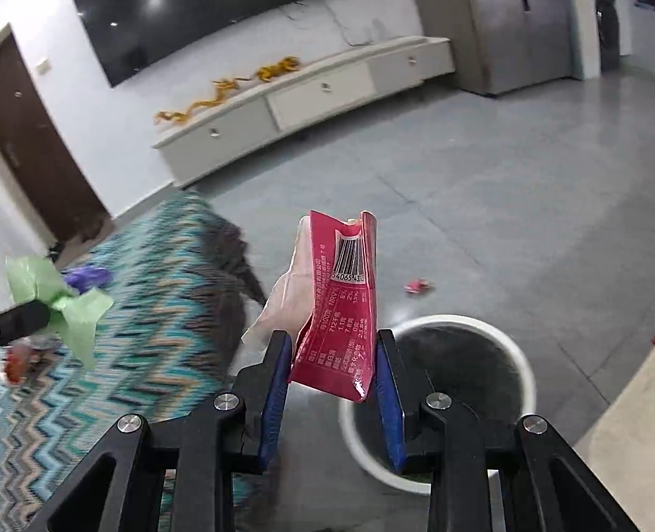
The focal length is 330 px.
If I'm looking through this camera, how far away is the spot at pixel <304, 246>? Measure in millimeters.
129mm
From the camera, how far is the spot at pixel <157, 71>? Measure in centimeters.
141.0cm
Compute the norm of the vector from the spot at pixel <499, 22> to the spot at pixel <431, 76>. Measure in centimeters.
57.4cm
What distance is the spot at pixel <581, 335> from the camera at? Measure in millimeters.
554mm
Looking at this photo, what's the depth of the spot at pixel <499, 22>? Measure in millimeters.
1241mm
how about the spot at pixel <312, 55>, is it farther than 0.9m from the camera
yep
